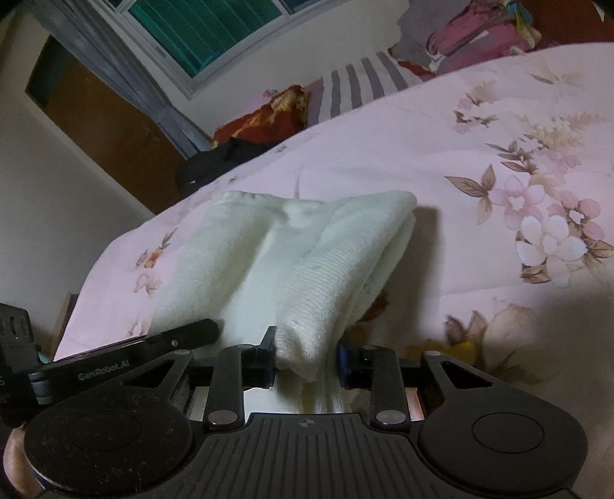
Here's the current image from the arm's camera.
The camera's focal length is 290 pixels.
* **the bedspread at pixel column 461, row 134 z distance from camera:** 25.1 centimeters
* **the point at column 533, row 325 observed depth:** 13.8 centimeters
* **larger camera distance the point at column 395, row 153 or the point at column 546, row 218:** the point at column 395, row 153
* **measured depth of the point at column 240, row 138:** 113.4 centimeters
* **depth margin the point at column 379, row 75 over the point at column 485, row 313:** 93.4 centimeters
